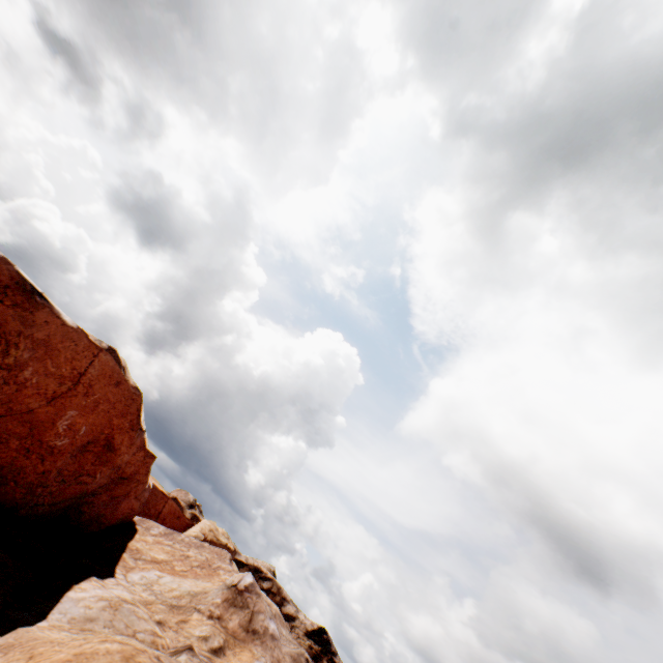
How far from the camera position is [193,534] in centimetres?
3803

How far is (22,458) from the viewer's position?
15539mm

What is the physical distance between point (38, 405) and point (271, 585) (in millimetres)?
47723

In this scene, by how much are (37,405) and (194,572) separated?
17.4 meters

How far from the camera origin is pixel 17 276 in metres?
11.9

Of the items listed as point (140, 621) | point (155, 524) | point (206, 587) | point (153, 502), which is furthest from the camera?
point (153, 502)

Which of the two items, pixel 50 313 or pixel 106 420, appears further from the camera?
pixel 106 420

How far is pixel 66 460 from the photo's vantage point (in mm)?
17781

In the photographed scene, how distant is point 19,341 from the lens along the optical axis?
495 inches

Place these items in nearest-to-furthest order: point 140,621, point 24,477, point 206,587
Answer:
point 140,621
point 24,477
point 206,587

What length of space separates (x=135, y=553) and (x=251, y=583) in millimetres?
9561

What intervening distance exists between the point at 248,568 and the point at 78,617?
44488 millimetres

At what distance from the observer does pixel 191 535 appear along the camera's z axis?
3772cm

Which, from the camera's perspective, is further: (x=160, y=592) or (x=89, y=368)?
(x=160, y=592)

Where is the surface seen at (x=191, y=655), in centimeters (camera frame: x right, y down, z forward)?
(-569, 1311, 1343)

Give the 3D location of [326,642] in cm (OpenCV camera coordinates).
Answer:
(-61, 4100, 4366)

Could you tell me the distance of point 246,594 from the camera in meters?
19.9

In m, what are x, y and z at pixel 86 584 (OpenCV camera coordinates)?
(-11.09, 11.46, 15.00)

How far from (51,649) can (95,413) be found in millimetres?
9903

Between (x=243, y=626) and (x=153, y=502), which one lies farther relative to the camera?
(x=153, y=502)

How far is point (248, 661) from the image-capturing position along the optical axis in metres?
16.3

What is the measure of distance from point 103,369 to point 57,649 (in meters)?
10.4

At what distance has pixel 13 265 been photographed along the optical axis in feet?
38.8
